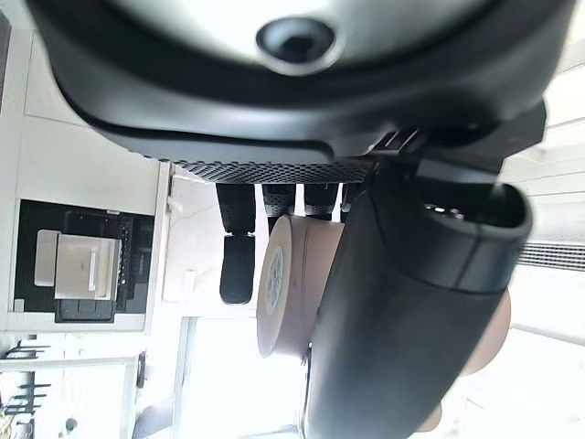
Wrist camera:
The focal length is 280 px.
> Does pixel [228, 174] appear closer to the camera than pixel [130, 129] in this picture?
Nope
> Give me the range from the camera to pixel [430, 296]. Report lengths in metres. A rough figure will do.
Around 0.06 m
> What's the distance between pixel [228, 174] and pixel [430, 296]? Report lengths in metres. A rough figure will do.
Around 0.07 m
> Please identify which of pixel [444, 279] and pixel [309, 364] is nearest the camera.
Pixel [444, 279]
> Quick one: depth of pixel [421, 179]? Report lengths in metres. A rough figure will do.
Around 0.06 m
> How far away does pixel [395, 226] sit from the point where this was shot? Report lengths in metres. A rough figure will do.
Around 0.06 m
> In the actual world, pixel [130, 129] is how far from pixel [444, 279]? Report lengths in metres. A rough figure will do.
Around 0.07 m
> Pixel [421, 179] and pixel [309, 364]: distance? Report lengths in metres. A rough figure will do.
Around 0.07 m
